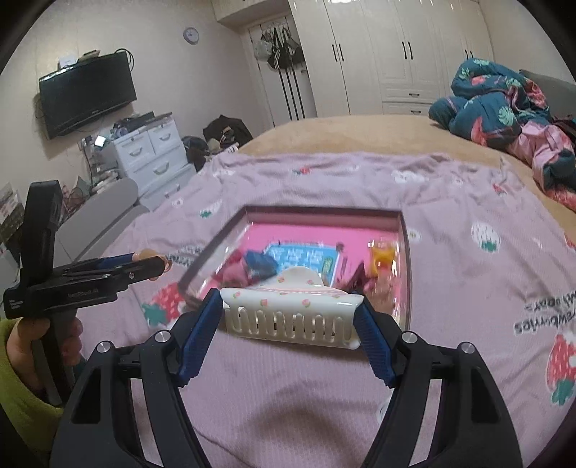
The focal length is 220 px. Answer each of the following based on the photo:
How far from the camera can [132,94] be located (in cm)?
110.7

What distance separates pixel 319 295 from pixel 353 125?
126.9cm

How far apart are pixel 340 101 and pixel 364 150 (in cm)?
195.9

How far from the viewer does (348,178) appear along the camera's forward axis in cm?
50.9

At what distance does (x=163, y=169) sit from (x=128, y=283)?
149.3 centimetres

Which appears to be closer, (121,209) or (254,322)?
(254,322)

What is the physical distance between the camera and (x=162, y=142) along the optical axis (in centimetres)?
129.4

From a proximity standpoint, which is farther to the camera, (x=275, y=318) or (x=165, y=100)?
(x=165, y=100)

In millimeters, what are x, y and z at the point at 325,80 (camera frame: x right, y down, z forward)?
(459, -1797, 2062)

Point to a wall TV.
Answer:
[86,95]

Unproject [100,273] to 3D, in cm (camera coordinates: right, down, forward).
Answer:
(-13.8, 2.7, 12.0)

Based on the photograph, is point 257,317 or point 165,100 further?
point 165,100

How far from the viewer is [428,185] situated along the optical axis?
1.382 ft

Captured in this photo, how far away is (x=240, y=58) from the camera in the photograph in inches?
94.29

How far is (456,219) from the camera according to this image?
30.8 centimetres

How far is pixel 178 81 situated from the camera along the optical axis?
1.620 m

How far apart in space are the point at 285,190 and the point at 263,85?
3.219 meters

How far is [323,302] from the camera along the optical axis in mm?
102
